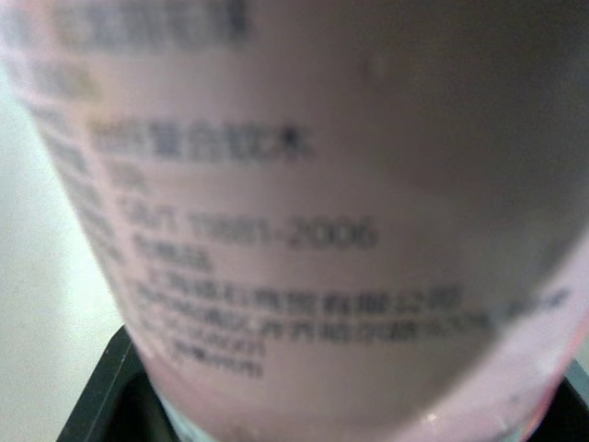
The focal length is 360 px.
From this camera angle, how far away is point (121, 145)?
0.071 metres

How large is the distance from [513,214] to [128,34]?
7.5 centimetres

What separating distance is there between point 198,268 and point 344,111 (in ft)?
0.133

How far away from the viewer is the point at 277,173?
0.196 ft

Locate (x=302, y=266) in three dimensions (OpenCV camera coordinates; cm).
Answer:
(0.1, 0.8, 6.3)

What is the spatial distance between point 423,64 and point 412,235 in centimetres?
2.7

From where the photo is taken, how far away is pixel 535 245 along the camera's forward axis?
7.2cm

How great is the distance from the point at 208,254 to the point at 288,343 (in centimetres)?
2.2

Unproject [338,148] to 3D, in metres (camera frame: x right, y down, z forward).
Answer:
(0.007, -0.011, 0.057)

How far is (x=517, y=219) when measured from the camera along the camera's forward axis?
68 millimetres

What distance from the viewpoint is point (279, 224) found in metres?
0.062

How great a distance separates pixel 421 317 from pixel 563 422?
0.035m

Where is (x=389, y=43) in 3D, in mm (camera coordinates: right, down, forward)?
(14, -26, 52)

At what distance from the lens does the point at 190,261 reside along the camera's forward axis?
0.235ft

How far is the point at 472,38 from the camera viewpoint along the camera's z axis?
0.175 feet

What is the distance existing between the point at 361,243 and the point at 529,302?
1.64 inches

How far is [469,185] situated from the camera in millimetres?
62

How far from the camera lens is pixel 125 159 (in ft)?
0.235
